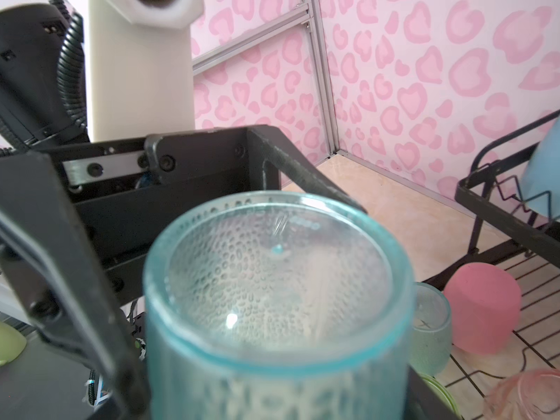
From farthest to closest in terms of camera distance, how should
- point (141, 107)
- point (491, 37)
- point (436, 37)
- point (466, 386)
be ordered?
point (436, 37), point (491, 37), point (466, 386), point (141, 107)

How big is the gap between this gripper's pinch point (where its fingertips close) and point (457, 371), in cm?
36.3

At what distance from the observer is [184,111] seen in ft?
0.392

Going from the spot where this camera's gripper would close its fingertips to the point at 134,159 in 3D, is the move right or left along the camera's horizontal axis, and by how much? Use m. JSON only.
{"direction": "left", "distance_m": 0.061}

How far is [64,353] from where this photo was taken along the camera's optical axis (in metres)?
0.069

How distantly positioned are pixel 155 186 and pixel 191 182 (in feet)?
0.056

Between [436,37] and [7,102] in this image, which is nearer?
[7,102]

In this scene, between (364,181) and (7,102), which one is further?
(364,181)

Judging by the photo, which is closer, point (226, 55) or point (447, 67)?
point (447, 67)

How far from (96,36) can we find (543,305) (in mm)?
559

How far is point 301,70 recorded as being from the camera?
0.714m

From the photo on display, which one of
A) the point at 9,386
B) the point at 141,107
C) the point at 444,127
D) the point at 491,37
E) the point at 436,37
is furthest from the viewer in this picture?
the point at 9,386

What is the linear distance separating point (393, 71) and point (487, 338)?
1.648 feet

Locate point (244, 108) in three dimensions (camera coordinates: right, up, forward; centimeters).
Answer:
(-10.6, 28.0, 69.2)

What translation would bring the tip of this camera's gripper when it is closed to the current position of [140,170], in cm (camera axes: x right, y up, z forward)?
(-6.0, 6.8, 1.3)

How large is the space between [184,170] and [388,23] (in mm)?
588

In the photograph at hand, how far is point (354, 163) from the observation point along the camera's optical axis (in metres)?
0.750

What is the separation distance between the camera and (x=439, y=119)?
0.505 m

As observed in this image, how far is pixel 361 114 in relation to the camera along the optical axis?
69.4cm

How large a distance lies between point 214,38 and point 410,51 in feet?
1.466

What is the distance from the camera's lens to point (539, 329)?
13.41 inches

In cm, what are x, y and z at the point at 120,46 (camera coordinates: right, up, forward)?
(-6.3, 6.1, 9.0)

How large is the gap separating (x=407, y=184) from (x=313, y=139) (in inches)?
13.70

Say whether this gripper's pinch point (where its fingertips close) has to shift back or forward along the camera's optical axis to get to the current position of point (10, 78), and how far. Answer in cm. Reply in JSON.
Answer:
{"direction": "forward", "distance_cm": 2.3}

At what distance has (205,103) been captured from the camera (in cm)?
63.7

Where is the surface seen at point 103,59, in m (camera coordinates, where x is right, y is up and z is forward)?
(-0.069, 0.055, 0.088)

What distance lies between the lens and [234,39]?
0.576 m
